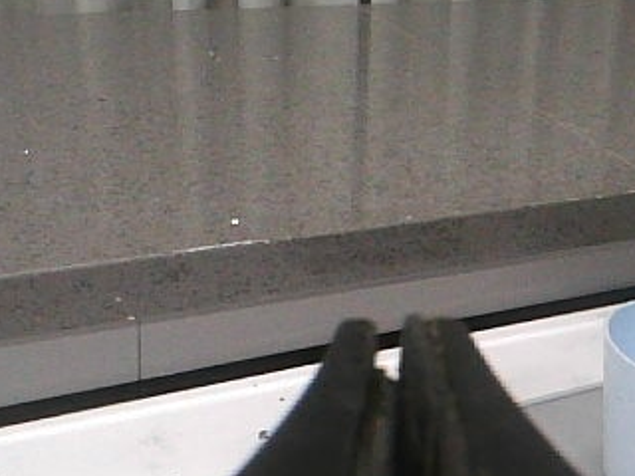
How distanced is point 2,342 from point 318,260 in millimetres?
185

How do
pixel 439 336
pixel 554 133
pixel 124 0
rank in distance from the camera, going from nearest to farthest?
pixel 439 336 < pixel 554 133 < pixel 124 0

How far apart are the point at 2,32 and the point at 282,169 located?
488 mm

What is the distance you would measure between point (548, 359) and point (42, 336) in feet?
1.041

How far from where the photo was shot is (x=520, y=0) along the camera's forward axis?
4.245 ft

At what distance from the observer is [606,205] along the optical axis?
668mm

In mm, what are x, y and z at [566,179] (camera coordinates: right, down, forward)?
(179, -42, 688)

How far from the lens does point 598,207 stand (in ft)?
2.187

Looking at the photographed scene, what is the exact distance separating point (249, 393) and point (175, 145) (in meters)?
0.216

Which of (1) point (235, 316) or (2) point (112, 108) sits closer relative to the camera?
(1) point (235, 316)

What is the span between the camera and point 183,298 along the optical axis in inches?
23.40

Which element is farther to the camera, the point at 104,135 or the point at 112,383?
the point at 104,135

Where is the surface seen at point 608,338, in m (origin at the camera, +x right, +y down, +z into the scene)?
(0.132, 0.046, 0.437)

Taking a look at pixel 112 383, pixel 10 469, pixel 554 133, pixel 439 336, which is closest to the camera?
pixel 439 336

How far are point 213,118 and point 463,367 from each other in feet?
2.350

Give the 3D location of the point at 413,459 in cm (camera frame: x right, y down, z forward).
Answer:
(1.0, 2.3, 10.3)

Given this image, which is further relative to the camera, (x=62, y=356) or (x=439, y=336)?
(x=62, y=356)

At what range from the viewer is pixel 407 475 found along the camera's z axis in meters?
0.104

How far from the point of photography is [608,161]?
722mm

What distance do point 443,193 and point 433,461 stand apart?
22.83 inches

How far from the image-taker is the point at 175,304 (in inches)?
23.41

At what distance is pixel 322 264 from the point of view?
2.019ft

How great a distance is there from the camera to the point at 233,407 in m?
0.605
